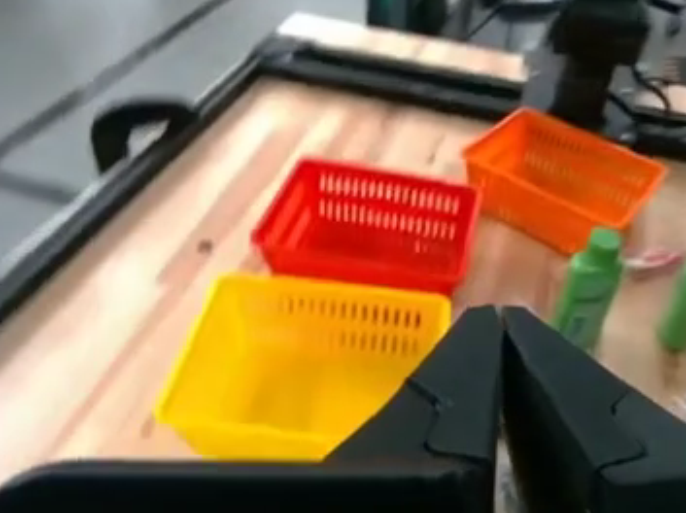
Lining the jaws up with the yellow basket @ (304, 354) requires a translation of 103 millimetres left and 167 millimetres down.
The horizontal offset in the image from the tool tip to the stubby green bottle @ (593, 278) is 91 millimetres right.
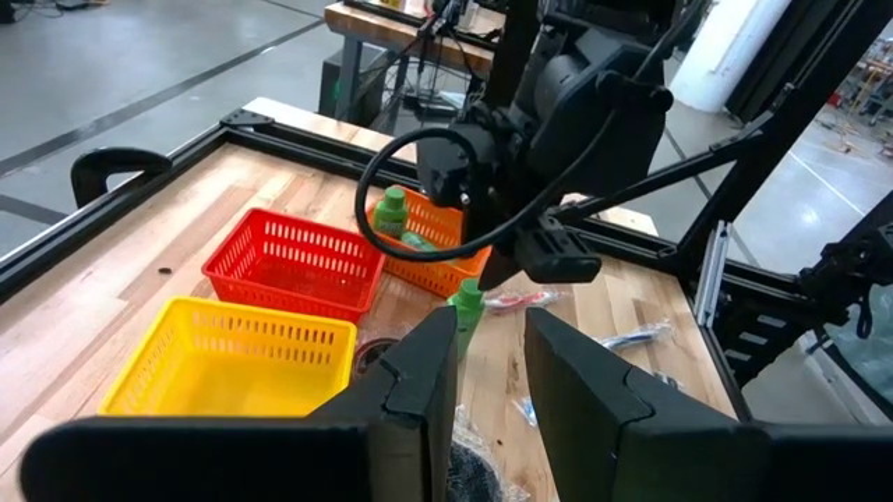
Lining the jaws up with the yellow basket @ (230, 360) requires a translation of 202 millimetres left and 164 millimetres down.
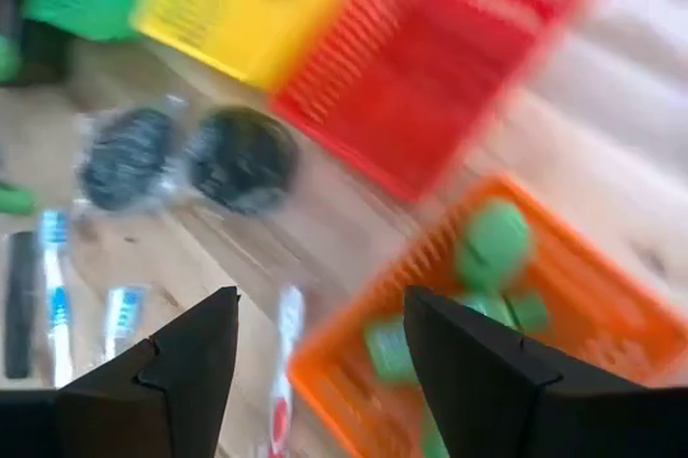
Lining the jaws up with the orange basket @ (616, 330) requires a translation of 157 millimetres right and 66 millimetres down.
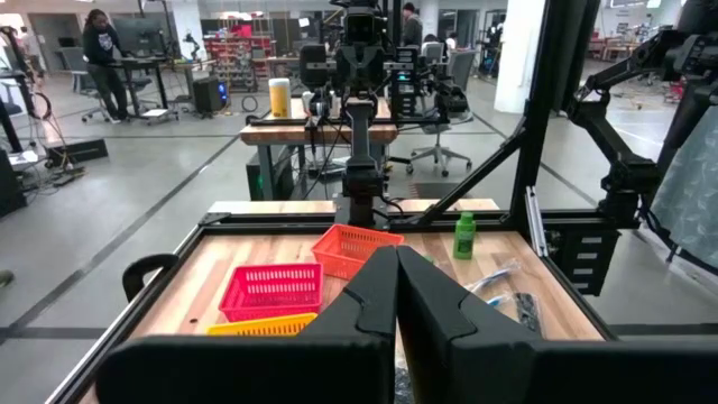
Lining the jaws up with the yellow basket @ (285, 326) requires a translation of 118 millimetres left and 277 millimetres down.
